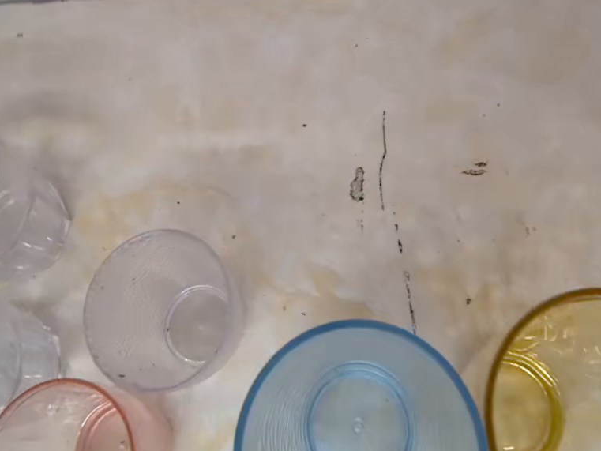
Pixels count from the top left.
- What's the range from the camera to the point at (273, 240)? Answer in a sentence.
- The point at (273, 240) sits about 0.347 metres away.
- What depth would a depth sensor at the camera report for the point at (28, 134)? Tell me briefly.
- Somewhere near 0.385 metres.
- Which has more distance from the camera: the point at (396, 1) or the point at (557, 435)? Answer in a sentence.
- The point at (396, 1) sits farther back.
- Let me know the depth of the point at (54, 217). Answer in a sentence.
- The camera is 0.351 metres from the point at (54, 217).
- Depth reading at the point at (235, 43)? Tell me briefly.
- Around 0.389 metres.
